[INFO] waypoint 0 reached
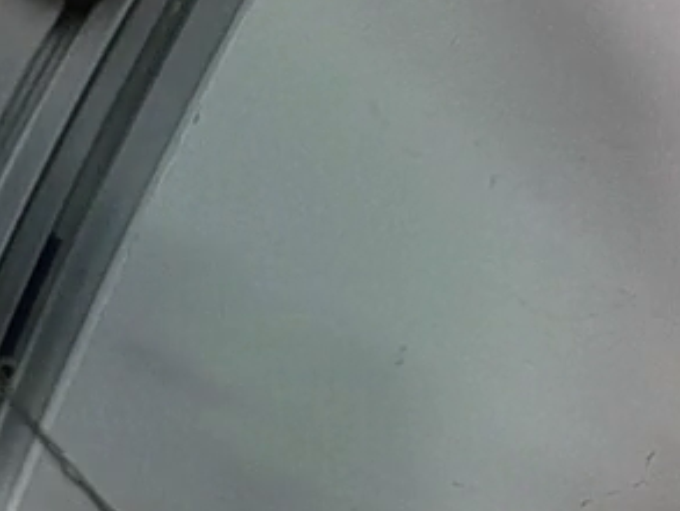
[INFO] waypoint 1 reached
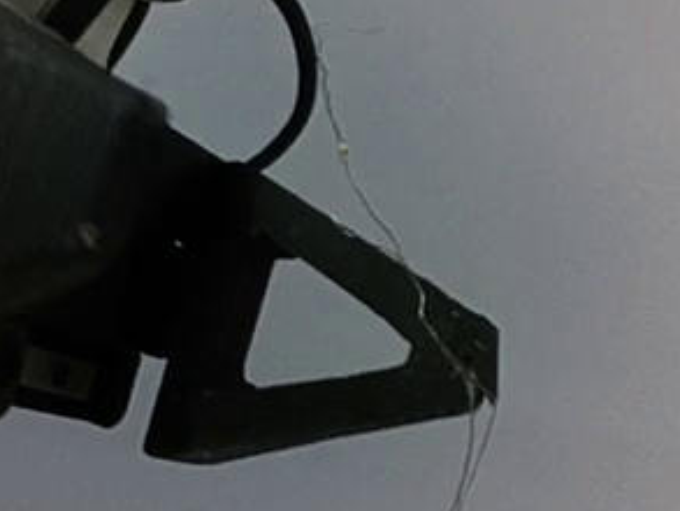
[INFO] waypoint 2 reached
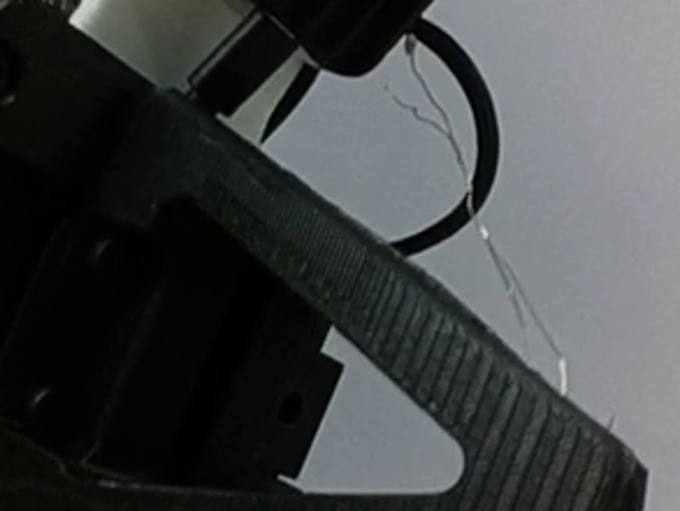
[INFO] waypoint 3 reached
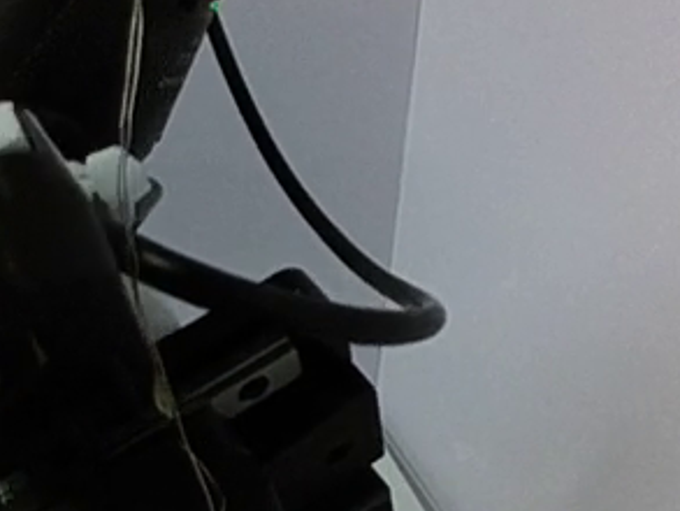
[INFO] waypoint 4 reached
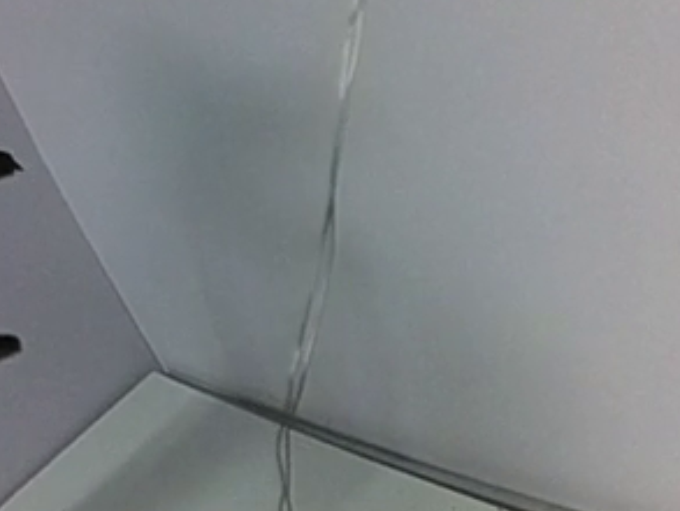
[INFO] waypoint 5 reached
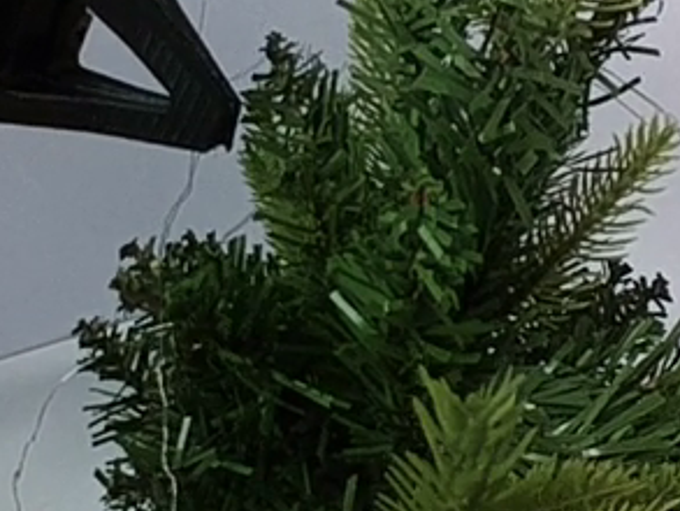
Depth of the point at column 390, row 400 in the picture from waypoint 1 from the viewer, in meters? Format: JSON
{"answer_m": 0.14}
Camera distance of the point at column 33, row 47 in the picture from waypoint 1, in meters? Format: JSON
{"answer_m": 0.07}
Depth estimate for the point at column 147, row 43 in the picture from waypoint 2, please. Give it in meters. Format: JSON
{"answer_m": 0.13}
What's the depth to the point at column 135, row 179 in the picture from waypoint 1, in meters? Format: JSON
{"answer_m": 0.07}
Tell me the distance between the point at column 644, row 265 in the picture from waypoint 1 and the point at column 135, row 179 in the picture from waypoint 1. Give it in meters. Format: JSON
{"answer_m": 0.57}
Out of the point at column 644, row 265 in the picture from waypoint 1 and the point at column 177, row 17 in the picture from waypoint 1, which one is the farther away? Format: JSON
{"answer": "point at column 644, row 265 in the picture from waypoint 1"}
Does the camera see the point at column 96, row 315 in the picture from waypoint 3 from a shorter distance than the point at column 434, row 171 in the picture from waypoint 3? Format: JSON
{"answer": true}
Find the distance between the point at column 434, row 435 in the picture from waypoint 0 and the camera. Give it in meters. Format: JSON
{"answer_m": 0.30}
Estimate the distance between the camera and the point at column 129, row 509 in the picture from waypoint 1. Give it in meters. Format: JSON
{"answer_m": 0.52}
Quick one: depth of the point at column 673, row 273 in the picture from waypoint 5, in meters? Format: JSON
{"answer_m": 0.66}
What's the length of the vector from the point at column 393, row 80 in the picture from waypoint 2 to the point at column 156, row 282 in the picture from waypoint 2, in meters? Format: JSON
{"answer_m": 0.42}
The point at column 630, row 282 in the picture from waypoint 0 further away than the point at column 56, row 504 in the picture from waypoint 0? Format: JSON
{"answer": true}
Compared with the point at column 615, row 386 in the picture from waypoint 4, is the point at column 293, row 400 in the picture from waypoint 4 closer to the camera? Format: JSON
{"answer": false}
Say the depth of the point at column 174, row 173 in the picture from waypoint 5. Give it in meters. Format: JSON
{"answer_m": 0.67}
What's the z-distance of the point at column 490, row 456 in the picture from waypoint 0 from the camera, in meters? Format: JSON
{"answer_m": 0.32}
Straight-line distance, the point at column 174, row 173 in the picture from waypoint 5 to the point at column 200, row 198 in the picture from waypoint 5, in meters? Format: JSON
{"answer_m": 0.04}
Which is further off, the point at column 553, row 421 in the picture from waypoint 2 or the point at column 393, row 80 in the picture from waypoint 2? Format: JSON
{"answer": "point at column 393, row 80 in the picture from waypoint 2"}
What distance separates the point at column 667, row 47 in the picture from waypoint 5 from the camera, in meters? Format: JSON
{"answer_m": 0.60}
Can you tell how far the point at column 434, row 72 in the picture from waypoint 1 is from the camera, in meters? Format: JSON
{"answer_m": 0.52}
